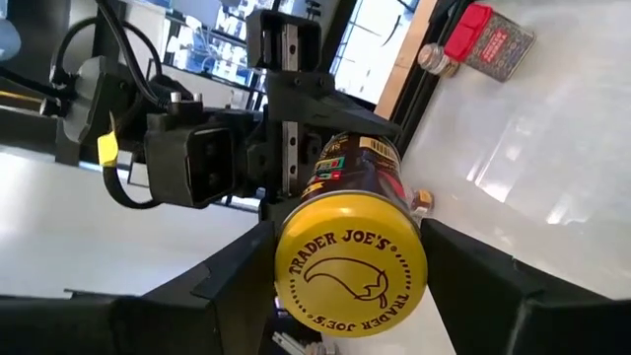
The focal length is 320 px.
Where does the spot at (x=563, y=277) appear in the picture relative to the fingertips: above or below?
below
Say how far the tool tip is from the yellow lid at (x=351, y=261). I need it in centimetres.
2.0
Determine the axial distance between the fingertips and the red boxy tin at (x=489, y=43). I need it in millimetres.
317
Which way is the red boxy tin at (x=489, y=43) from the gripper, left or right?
right
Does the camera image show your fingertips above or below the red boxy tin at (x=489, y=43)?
below
